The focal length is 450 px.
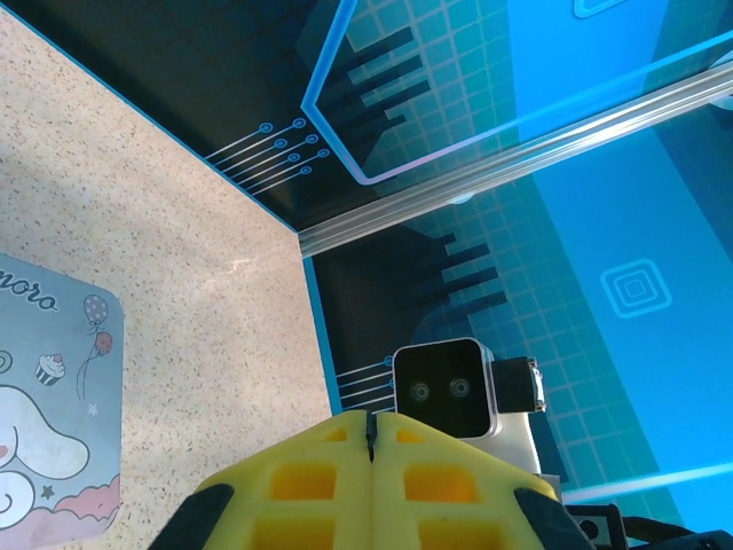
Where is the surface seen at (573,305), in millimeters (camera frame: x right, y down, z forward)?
(311, 47, 668)

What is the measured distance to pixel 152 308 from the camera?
0.40m

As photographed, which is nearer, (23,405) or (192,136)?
(23,405)

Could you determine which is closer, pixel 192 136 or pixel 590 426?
pixel 192 136

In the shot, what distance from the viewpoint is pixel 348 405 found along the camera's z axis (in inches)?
29.28

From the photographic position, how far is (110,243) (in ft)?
1.24

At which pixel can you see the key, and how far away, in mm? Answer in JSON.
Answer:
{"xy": [370, 433], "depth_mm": 80}

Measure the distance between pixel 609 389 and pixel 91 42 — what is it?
0.75 m

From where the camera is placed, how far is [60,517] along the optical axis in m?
0.20

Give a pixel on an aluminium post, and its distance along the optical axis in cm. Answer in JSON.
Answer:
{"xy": [515, 149], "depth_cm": 73.9}

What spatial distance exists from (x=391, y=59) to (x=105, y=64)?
31.1 cm

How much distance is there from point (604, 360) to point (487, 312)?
178 mm

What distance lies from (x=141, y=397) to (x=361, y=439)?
13.18 inches

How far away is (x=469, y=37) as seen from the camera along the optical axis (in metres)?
0.53

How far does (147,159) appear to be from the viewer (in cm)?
46.4

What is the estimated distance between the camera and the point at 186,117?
0.54 m

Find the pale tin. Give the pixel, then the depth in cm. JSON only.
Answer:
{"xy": [46, 390], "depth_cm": 20.7}

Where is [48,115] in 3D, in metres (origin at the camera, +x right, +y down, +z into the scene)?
(-0.259, -0.130, 0.360)

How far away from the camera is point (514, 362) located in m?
0.19

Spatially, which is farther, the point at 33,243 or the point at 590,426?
the point at 590,426
